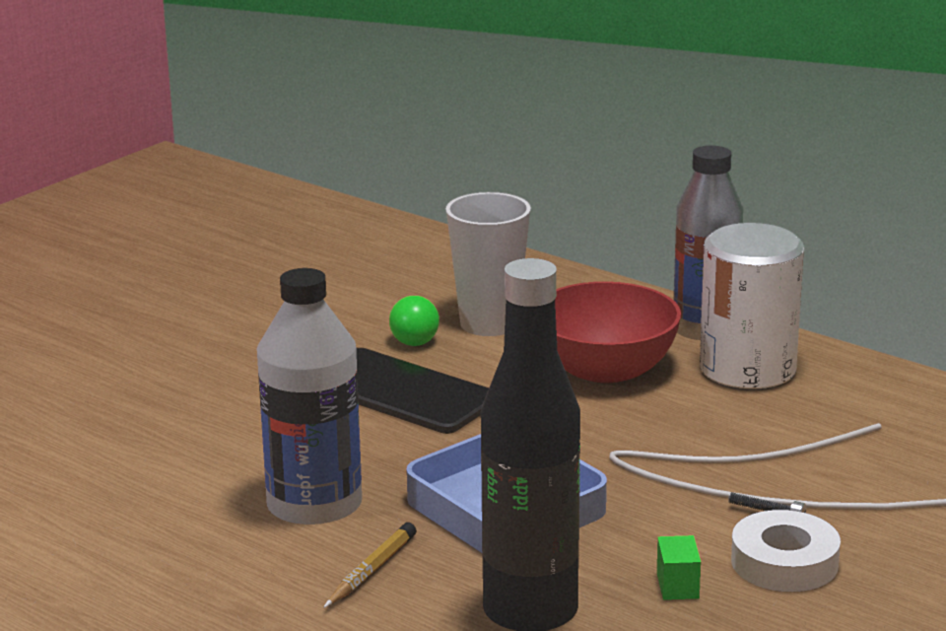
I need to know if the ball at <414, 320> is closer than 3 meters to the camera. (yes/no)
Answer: Yes
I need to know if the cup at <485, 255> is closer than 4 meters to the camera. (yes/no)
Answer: Yes
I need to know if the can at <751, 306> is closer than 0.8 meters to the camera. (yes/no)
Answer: No
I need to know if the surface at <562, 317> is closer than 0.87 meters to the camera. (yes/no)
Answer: No
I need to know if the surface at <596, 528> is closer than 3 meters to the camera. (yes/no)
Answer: Yes
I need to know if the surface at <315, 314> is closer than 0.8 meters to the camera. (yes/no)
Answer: No
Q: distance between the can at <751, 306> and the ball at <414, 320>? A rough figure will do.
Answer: 0.3 meters
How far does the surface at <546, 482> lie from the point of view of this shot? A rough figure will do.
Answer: 1.2 meters
